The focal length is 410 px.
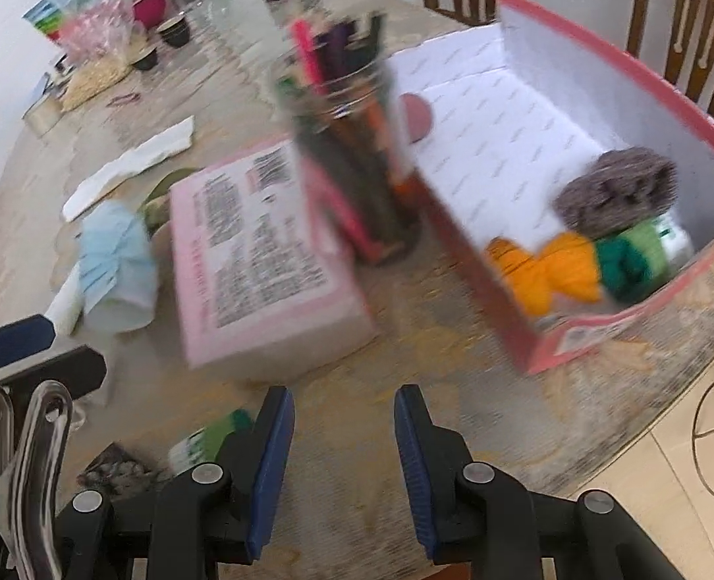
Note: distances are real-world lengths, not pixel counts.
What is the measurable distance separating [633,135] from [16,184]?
0.891 m

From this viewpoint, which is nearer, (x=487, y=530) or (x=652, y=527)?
(x=487, y=530)

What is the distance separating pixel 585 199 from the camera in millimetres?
205

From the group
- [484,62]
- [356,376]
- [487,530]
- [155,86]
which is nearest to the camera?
[487,530]

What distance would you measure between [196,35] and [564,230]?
0.745 m

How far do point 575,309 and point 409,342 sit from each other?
3.91 inches

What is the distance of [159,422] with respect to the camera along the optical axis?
0.785 feet

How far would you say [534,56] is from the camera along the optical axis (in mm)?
291

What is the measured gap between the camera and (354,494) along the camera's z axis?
0.639 ft

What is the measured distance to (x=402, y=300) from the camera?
0.810ft

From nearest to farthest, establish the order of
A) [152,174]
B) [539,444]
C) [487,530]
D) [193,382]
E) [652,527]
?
[487,530] < [539,444] < [193,382] < [152,174] < [652,527]

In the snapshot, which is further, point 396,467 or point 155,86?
point 155,86

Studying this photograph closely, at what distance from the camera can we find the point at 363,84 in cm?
15.7

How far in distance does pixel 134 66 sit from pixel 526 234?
2.346ft

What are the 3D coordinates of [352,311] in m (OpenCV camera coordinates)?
(-0.002, 0.011, 0.203)

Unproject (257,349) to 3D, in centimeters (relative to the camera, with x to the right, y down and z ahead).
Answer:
(-5.1, 3.1, 20.1)

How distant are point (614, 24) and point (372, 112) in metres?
1.089

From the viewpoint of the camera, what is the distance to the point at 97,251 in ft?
0.862

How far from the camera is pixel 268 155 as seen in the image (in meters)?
0.251

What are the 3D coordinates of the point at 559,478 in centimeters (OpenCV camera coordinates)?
(10.5, 9.7, 17.3)

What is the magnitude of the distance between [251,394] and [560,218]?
0.228 meters

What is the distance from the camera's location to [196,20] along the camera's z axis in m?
0.698

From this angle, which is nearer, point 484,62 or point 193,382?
point 193,382
